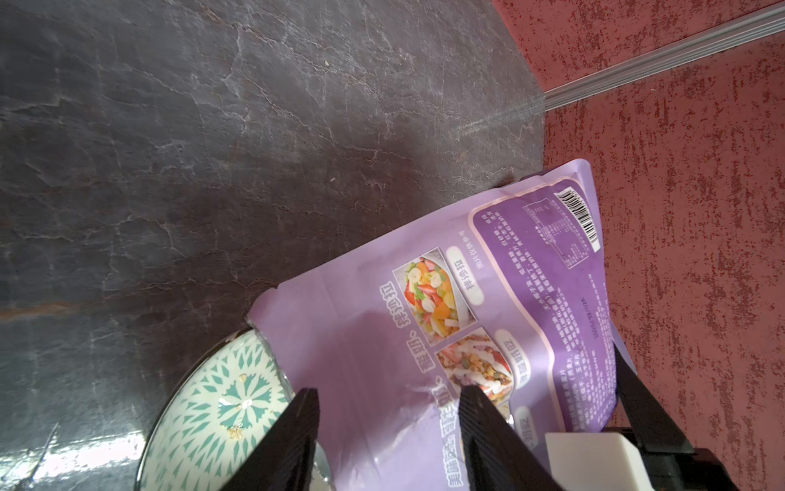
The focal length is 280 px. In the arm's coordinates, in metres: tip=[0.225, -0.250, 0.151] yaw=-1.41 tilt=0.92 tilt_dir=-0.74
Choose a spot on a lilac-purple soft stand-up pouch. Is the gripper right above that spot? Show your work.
Lilac-purple soft stand-up pouch: at (472, 297)
Where the gripper would land: (334, 373)
Offset right in the image ≈ 0.059 m
Offset up in the image ≈ 0.027 m
Image right, in the arm's axes = (cos(yaw), sin(yaw)) = (cos(-1.41), sin(-1.41)) = (0.160, -0.987)
Image up, in the arm's axes = (-sin(yaw), cos(yaw)) = (0.987, 0.160)
Move = offset right × image right + offset up × image up = 0.059 × (0.160, -0.987) + 0.027 × (0.987, 0.160) = (0.036, -0.054) m
Target = tip + move = (0.225, -0.250) + (0.036, -0.054) = (0.261, -0.304) m
Distance to move = √(0.036² + (-0.054)²) = 0.065 m
Lined up (within 0.02 m)? 0.065 ≥ 0.02, so no
